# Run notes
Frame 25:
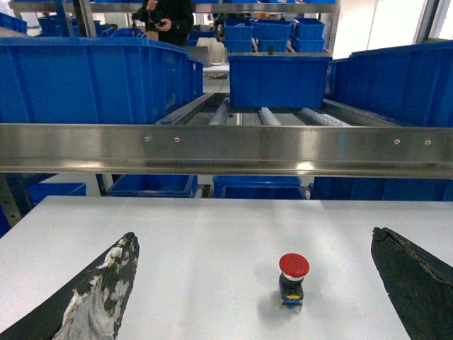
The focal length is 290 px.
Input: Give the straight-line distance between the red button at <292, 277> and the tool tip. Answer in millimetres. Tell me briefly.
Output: Estimated at 284 millimeters.
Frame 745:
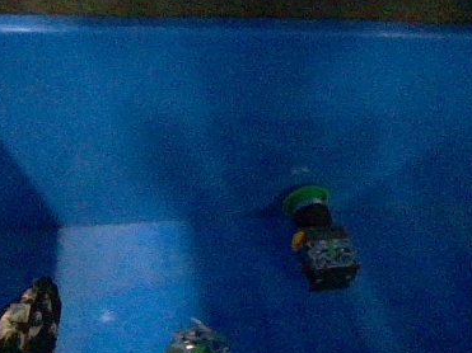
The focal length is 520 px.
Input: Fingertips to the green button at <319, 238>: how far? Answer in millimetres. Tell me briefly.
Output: About 267 millimeters from the green button at <319, 238>.
